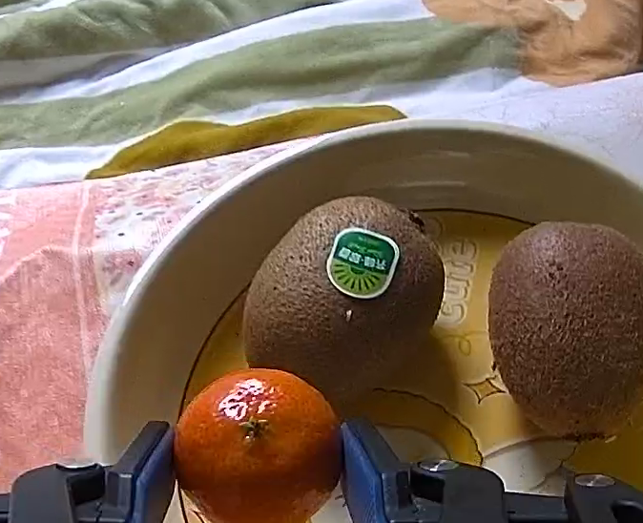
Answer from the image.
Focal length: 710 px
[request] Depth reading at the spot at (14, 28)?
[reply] 623mm
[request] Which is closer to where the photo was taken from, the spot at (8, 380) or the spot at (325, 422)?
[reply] The spot at (325, 422)
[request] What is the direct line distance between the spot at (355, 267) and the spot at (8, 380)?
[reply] 124mm
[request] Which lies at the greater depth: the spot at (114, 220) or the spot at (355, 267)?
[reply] The spot at (114, 220)
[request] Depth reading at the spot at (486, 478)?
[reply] 105mm
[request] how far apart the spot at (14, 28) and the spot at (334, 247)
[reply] 571mm
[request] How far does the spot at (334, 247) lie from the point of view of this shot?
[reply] 192mm
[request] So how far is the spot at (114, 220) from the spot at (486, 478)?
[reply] 202mm
